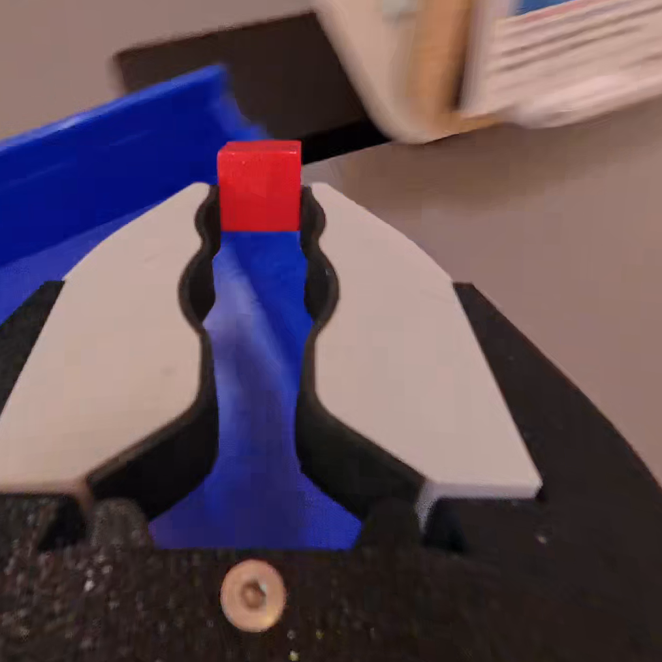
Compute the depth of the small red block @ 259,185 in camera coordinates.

124 mm.

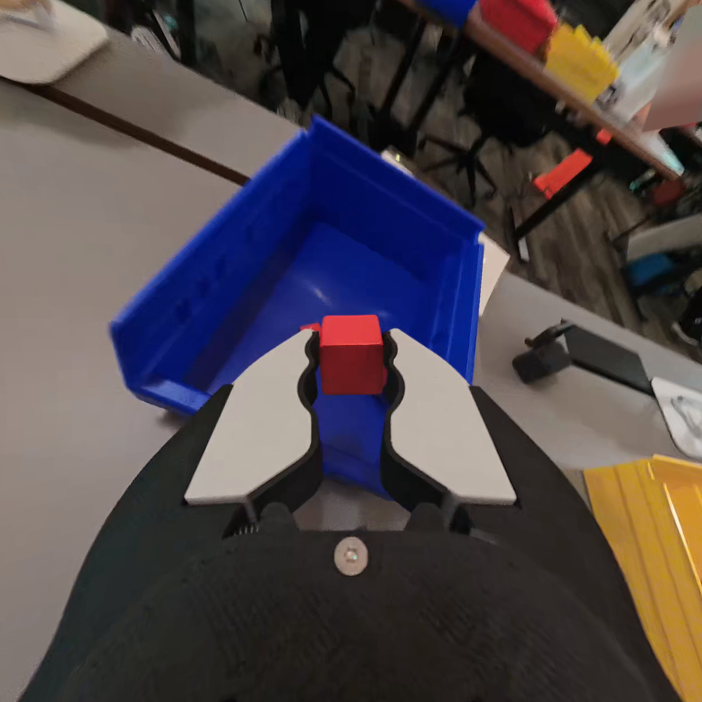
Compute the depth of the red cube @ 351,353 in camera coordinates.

134 mm.

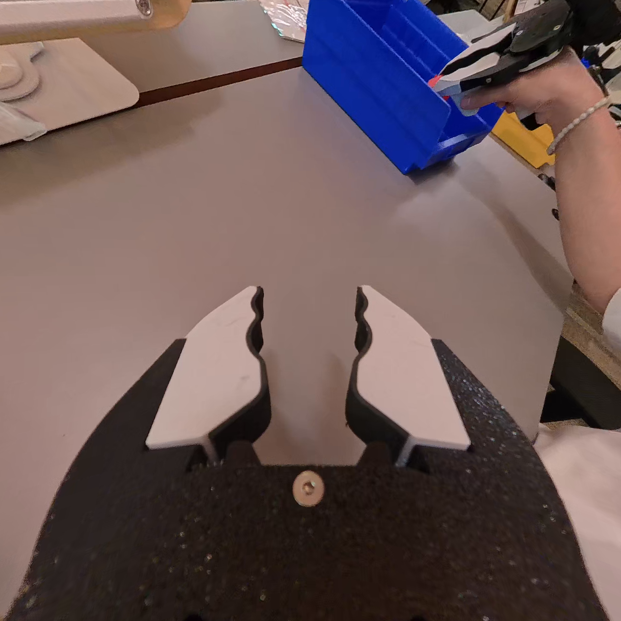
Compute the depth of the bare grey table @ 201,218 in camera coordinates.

268 mm.

